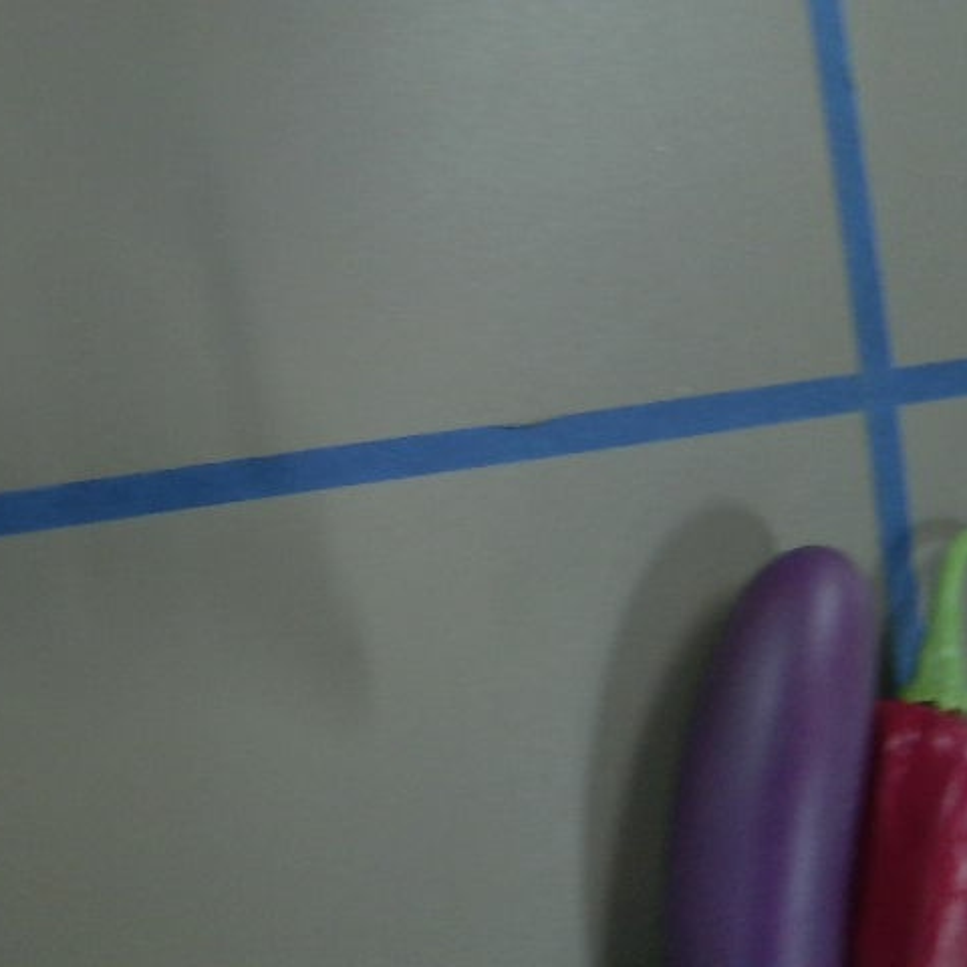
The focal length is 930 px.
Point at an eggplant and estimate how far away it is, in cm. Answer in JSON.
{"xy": [778, 744], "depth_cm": 22.1}
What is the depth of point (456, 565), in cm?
23.1
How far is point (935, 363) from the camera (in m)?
0.25
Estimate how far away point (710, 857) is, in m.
0.23
